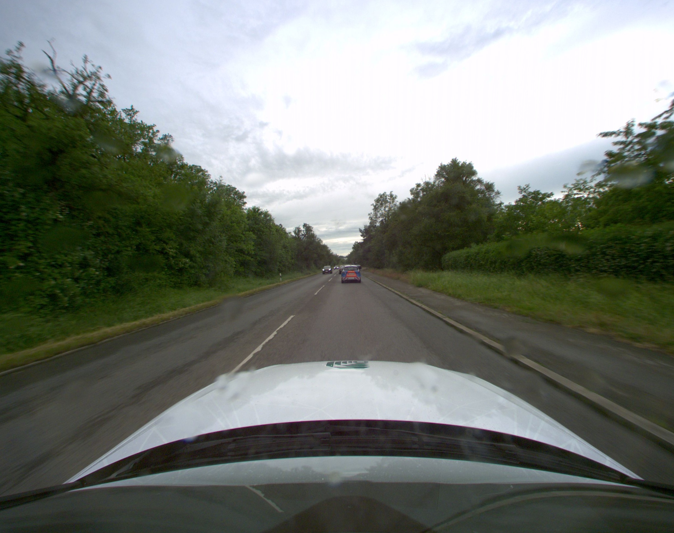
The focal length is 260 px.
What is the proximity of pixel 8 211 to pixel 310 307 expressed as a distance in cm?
915

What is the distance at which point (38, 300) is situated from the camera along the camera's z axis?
302 inches

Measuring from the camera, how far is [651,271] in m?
6.86

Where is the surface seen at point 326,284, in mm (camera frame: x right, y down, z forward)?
(-793, 1439, 20343)

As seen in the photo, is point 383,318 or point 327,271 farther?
point 327,271

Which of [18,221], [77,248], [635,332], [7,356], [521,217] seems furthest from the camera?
[521,217]

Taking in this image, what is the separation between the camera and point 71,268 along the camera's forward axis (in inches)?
347

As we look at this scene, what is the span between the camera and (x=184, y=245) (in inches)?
644

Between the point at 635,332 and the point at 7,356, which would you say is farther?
the point at 7,356

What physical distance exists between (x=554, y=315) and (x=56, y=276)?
14284 mm

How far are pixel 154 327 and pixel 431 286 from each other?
12.2 meters

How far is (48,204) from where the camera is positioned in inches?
329

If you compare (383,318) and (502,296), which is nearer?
(383,318)

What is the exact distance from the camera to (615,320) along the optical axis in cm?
499

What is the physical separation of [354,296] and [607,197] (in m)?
11.3

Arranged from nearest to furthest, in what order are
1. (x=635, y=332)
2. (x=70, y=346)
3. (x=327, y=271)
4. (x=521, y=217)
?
(x=635, y=332), (x=70, y=346), (x=521, y=217), (x=327, y=271)

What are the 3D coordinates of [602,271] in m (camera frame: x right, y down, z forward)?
(8.58, 0.18, 8.07)

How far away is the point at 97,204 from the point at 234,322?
8.31 m

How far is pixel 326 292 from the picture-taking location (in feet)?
47.4

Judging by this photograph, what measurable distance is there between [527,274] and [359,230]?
52084 mm

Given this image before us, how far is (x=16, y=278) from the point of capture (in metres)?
7.71

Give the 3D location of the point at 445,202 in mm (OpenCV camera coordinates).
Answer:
(9017, -5207, 20989)

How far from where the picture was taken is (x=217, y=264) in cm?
1830
